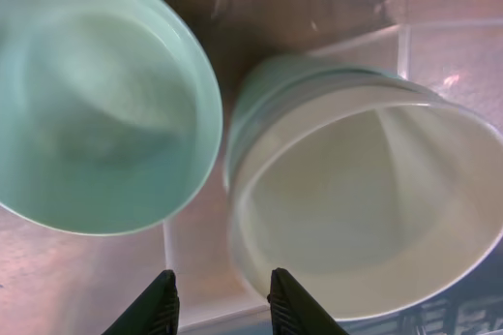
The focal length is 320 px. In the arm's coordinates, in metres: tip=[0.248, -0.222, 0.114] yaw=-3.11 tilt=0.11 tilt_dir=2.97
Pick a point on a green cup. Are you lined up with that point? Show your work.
Green cup: pixel (74, 105)
Where the gripper would land: (206, 145)
Offset right in the picture ≈ -0.076 m
Offset up in the picture ≈ 0.025 m
Picture right, in the arm's axes = (cos(yaw), sin(yaw)) = (cos(-3.11), sin(-3.11)) = (-1.000, -0.032)
Picture up, in the arm's axes = (-sin(yaw), cos(yaw)) = (0.032, -1.000)
Move = offset right × picture right + offset up × picture up = -0.076 × (-1.000, -0.032) + 0.025 × (0.032, -1.000) = (0.077, -0.023) m
Target = tip + move = (0.248, -0.222) + (0.077, -0.023) = (0.325, -0.245) m
Distance to move = √(0.077² + (-0.023)²) = 0.080 m
Lined up (within 0.02 m)? 0.080 ≥ 0.02, so no
